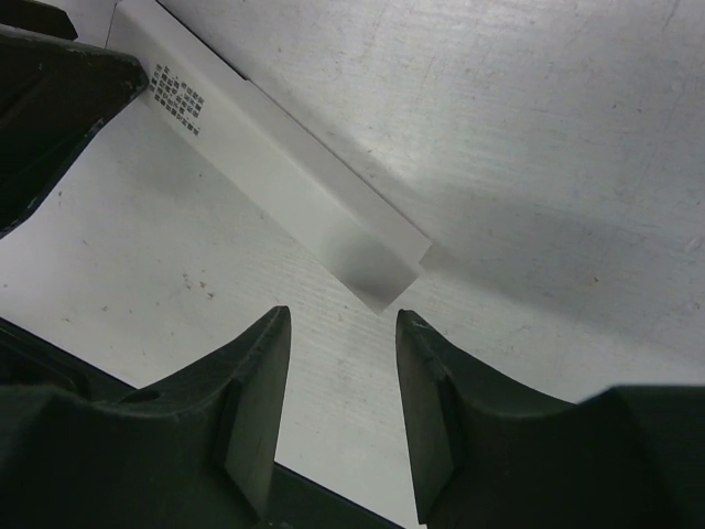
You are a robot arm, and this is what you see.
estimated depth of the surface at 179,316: 26 cm
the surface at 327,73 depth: 16 cm
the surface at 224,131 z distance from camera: 16 cm
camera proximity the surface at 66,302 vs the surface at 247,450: the surface at 247,450
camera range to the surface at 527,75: 14 cm
